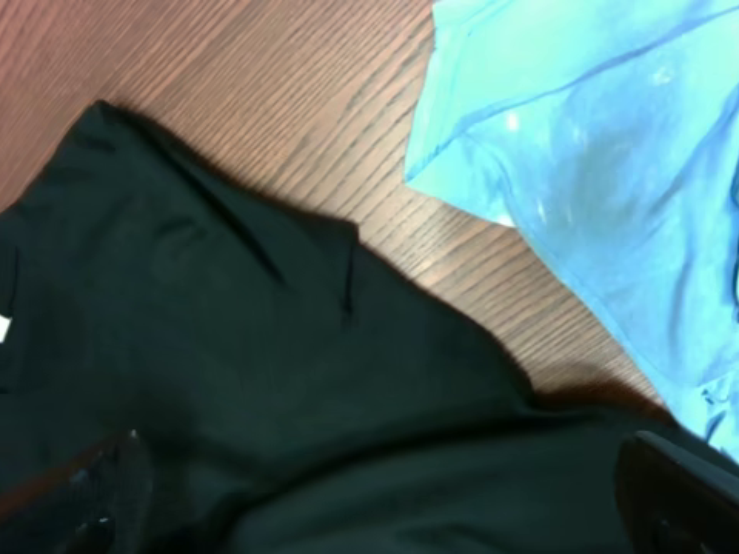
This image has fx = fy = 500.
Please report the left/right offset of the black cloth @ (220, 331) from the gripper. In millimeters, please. left by 127 millimeters
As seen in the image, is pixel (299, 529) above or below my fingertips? below
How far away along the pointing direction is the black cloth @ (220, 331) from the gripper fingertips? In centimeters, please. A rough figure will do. about 26 centimeters
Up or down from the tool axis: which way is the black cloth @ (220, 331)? down
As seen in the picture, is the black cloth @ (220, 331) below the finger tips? no
